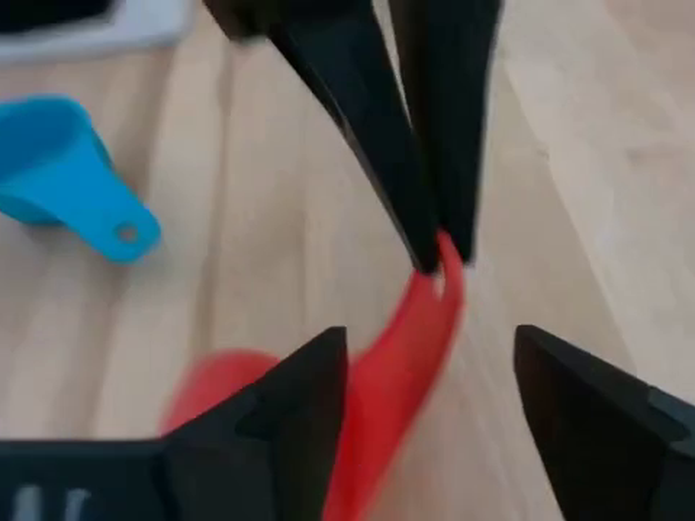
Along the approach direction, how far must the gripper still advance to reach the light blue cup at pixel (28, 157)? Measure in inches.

About 7.1 inches.

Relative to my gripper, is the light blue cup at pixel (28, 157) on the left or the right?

Left.

